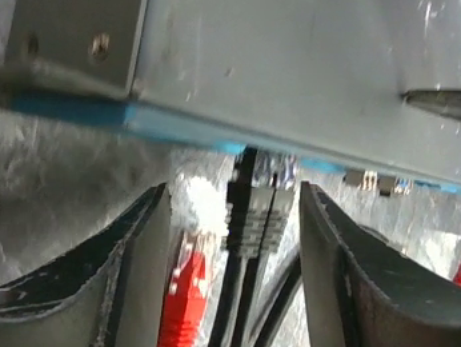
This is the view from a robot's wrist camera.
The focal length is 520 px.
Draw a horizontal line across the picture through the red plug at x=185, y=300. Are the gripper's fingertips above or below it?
Above.
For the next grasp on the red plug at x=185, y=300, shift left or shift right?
Left.
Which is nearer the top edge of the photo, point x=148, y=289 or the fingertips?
The fingertips.
